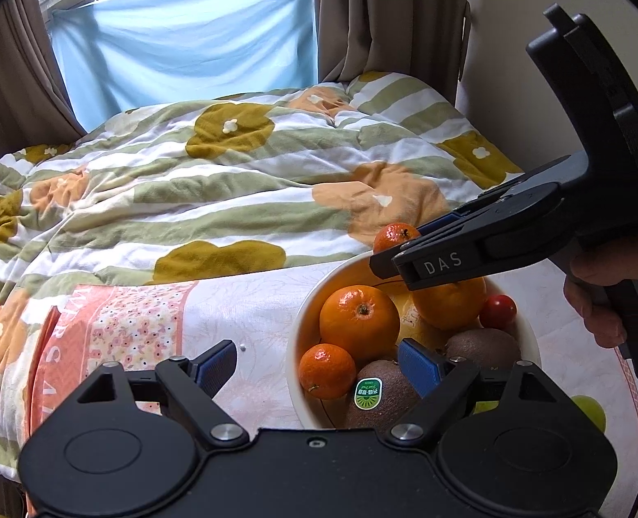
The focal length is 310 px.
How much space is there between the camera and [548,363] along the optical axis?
217 mm

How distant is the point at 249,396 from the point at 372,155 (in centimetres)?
63.7

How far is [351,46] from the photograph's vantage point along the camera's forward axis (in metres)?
0.882

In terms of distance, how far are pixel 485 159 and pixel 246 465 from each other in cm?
85.9

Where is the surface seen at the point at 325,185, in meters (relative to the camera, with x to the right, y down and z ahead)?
(0.014, -0.156, 0.642)

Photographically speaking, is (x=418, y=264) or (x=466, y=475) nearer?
(x=466, y=475)

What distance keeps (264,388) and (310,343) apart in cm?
5.2

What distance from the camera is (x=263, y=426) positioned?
0.650ft

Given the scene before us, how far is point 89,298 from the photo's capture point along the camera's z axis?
0.284 metres

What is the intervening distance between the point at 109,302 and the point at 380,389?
0.294 meters

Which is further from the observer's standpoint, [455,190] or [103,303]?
[455,190]

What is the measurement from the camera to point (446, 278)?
0.120 m

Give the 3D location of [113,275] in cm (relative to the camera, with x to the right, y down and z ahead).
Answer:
(-41.3, 2.8, 51.5)

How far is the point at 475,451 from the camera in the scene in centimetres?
4.9

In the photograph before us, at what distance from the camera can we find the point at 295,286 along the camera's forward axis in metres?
0.288

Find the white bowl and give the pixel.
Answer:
(306, 314)

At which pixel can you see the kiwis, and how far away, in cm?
(381, 396), 16.8 cm

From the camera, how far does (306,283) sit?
0.291 metres

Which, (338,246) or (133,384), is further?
(338,246)
